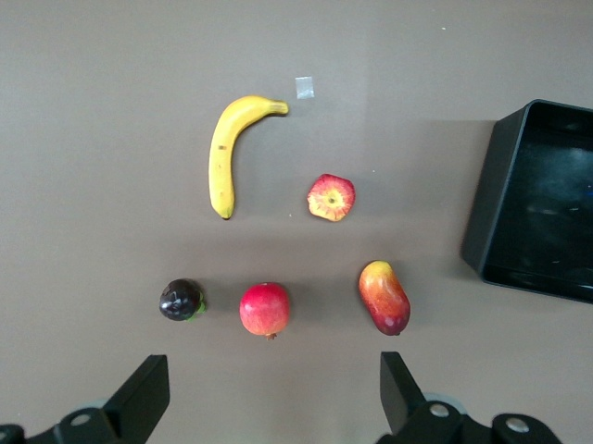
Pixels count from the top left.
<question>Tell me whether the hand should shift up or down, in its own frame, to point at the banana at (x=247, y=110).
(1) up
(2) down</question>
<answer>1</answer>
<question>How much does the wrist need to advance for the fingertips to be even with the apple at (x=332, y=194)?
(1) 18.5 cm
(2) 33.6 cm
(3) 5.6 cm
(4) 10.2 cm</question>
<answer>2</answer>
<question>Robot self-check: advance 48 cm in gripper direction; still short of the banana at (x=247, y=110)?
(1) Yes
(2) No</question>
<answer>2</answer>
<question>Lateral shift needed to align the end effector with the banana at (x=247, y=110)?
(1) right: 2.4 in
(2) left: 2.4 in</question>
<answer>2</answer>
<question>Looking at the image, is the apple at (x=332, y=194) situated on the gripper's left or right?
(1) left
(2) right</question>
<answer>2</answer>
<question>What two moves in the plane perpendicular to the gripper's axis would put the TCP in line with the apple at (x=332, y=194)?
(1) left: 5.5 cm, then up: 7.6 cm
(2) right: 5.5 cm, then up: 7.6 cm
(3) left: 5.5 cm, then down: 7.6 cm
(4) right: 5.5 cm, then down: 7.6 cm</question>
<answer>2</answer>
